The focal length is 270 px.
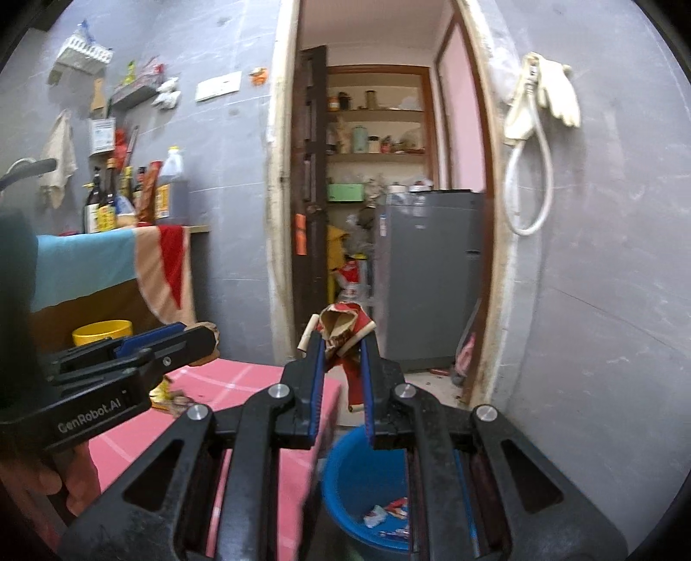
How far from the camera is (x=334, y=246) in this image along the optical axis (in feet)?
5.519

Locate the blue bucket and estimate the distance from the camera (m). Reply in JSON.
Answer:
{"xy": [346, 466], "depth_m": 0.325}

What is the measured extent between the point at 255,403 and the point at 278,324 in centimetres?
77.3

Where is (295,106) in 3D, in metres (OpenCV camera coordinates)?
(-0.156, -0.577, 0.770)

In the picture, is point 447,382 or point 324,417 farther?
point 447,382

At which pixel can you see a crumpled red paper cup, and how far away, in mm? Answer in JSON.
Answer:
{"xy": [346, 332], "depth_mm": 105}

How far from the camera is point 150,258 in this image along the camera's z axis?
1.672ft

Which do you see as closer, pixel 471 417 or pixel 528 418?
pixel 471 417

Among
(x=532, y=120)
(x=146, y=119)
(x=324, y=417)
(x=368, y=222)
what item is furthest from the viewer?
(x=368, y=222)

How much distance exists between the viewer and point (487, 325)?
784mm

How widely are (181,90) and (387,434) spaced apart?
1.141 meters

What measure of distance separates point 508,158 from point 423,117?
1.424 meters

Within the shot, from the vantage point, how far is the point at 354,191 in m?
1.789

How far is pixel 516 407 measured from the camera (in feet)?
2.309

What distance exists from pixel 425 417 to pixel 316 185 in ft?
5.145

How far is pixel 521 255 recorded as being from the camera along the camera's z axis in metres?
0.681

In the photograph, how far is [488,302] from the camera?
78.9 centimetres

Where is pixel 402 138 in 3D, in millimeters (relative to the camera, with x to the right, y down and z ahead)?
(494, -1083, 1875)

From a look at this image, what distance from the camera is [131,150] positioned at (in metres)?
0.739
